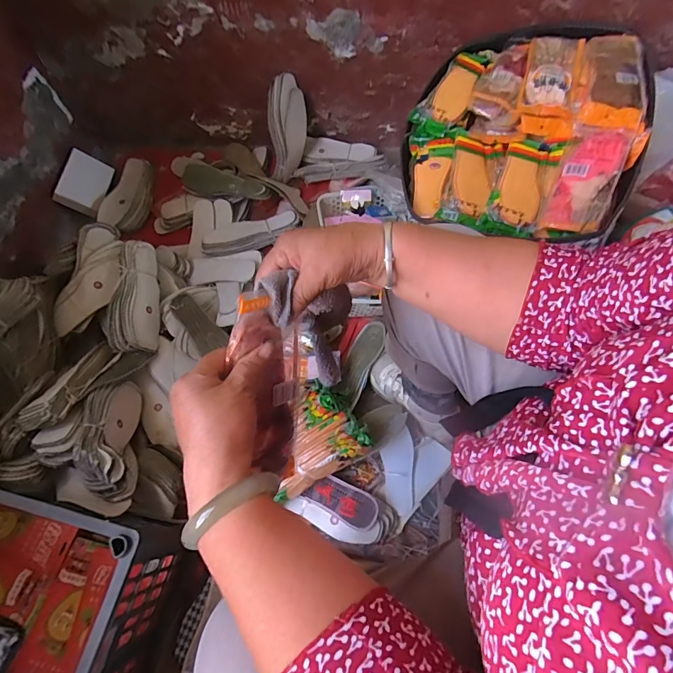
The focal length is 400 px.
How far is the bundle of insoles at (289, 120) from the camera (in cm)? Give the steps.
Endpoints: (286, 72), (285, 182)
Real size ≈ 26.9 cm
Apparent size = √((286 - 285)² + (182 - 72)²) = 110 px
Distance = focal length × real size / apparent size = 400 × 26.9 / 110 = 97.8 cm
